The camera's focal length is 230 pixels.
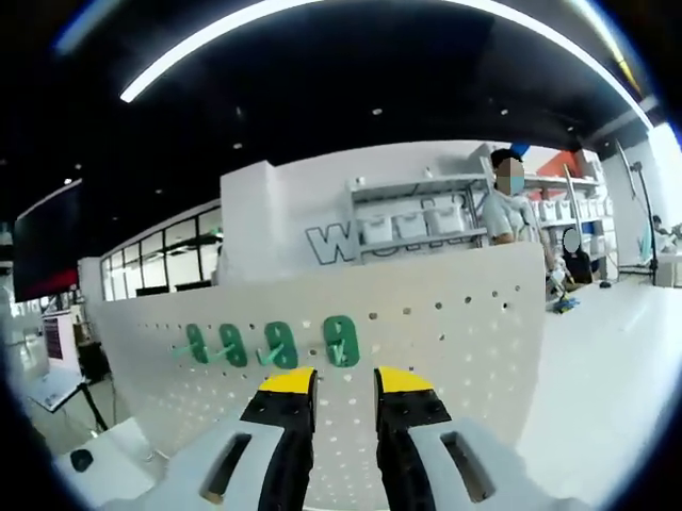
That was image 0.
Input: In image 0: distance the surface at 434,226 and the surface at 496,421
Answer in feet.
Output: The real-world distance between the surface at 434,226 and the surface at 496,421 is approximately 6.4ft.
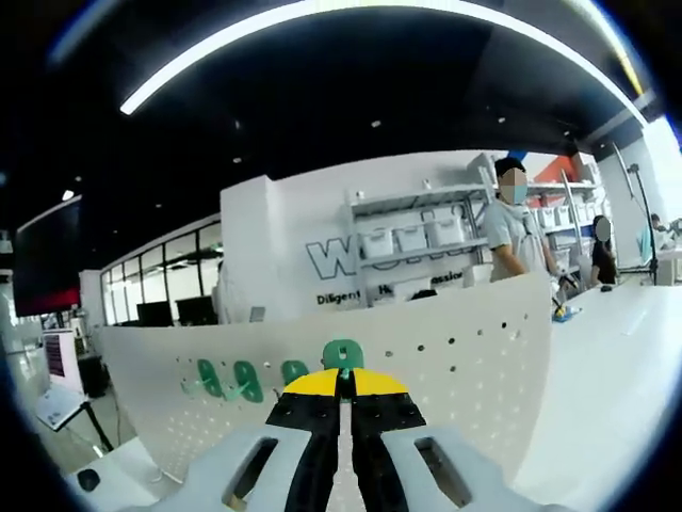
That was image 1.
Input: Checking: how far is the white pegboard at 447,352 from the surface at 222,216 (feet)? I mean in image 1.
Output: The Euclidean distance from the white pegboard at 447,352 to the surface at 222,216 measures 10.2ft.
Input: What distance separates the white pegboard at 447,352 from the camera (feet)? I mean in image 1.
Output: The white pegboard at 447,352 lies at roughly 0.5ft from the camera.
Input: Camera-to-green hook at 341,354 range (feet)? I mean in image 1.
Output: Looking through the camera, the green hook at 341,354 is about 0.4ft away.
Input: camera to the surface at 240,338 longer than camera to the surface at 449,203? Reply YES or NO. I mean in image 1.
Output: NO
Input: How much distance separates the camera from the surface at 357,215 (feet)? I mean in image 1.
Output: The camera is separated from the surface at 357,215 by 7.9ft.
